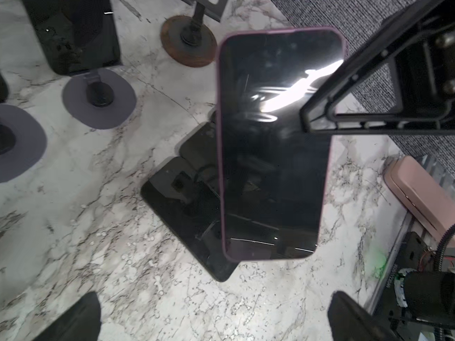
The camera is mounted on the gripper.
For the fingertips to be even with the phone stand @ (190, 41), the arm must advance 35.7 cm.
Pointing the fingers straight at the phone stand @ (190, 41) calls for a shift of 3.1 cm to the left and 9.4 cm up.
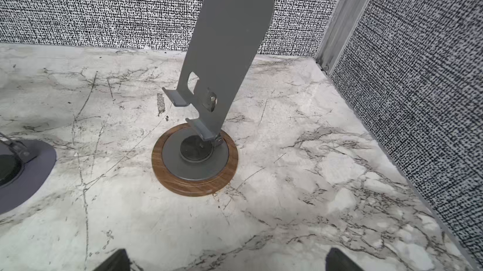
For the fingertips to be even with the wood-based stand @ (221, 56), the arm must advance 9.6 cm.
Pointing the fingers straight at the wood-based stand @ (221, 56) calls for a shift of 0.2 cm to the left and 8.0 cm up.
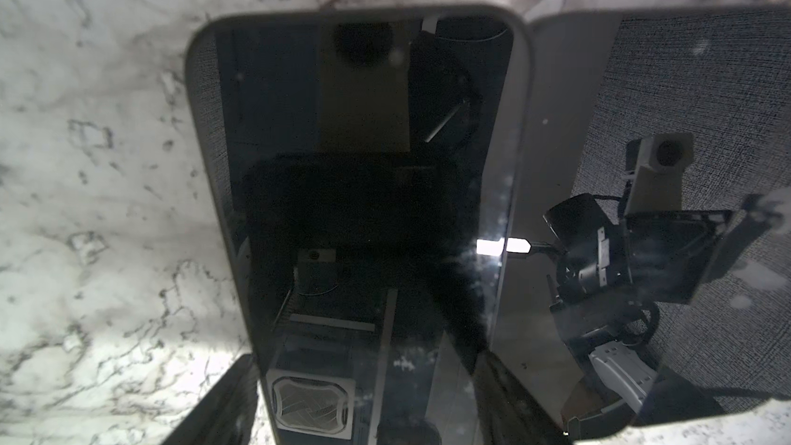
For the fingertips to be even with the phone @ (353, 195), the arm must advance 1.1 cm.
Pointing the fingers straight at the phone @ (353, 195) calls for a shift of 0.2 cm to the left and 5.0 cm up.
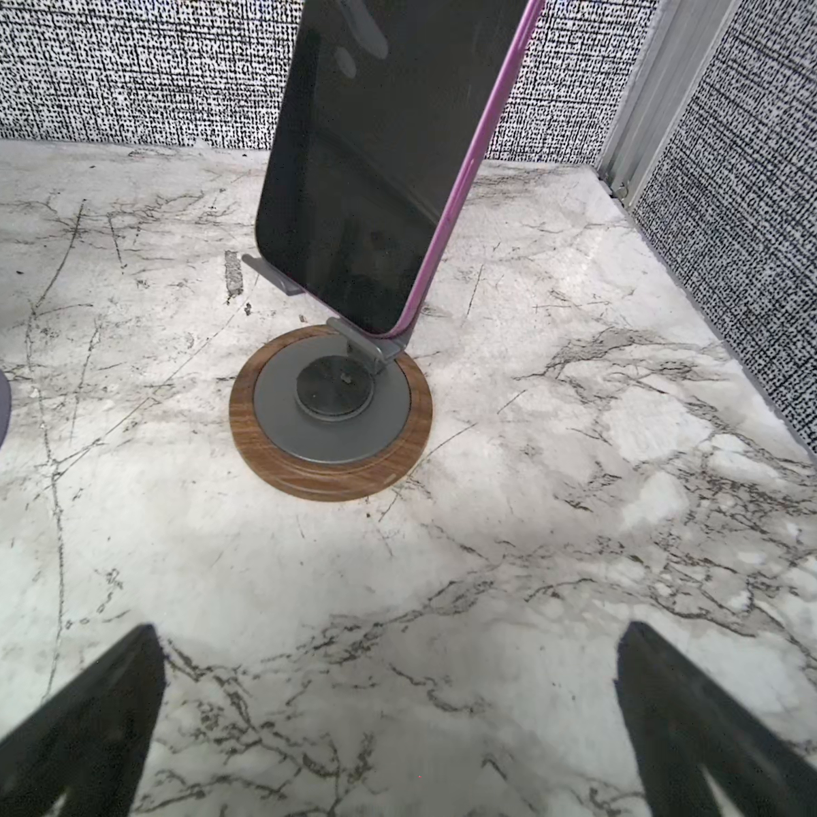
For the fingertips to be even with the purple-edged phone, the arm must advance 9.0 cm.
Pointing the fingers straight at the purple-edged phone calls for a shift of 0.2 cm to the left and 8.4 cm up.
